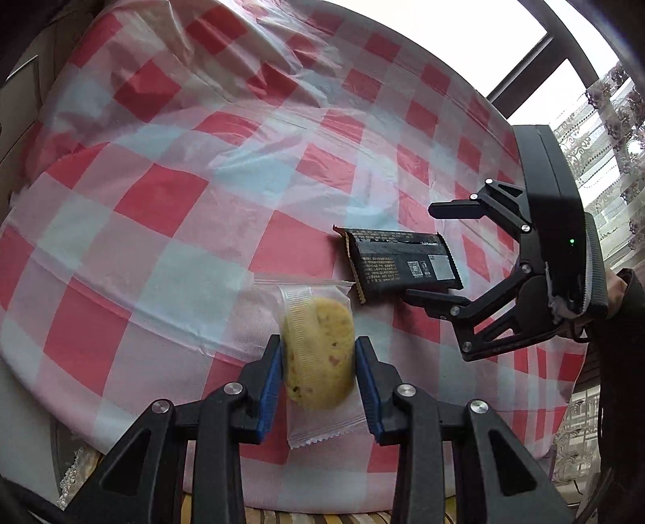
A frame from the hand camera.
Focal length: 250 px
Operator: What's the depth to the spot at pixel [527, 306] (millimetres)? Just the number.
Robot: 116
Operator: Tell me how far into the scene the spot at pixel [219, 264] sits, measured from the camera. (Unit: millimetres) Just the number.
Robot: 148
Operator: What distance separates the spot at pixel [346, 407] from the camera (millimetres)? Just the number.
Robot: 109
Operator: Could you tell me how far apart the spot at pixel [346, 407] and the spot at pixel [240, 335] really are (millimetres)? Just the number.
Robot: 71
